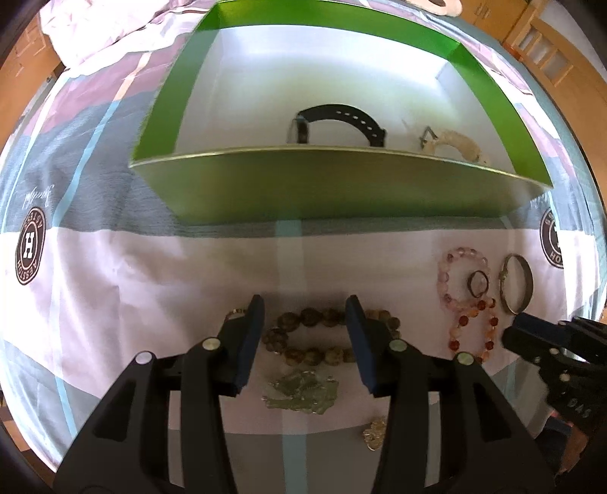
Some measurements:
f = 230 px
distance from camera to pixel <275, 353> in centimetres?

12.1

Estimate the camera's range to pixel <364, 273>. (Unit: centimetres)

13.9

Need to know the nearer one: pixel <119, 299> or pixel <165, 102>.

pixel <165, 102>

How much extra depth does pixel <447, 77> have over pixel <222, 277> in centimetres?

6.7

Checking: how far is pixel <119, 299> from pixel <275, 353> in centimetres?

10.9

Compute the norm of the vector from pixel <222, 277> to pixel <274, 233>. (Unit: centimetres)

4.1

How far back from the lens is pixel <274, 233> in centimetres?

14.0

